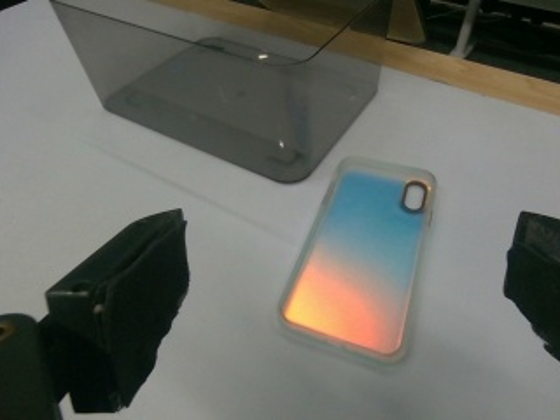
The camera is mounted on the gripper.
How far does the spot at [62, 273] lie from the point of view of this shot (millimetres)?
252 mm.
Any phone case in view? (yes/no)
Yes.
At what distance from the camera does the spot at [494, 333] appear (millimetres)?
206 mm.
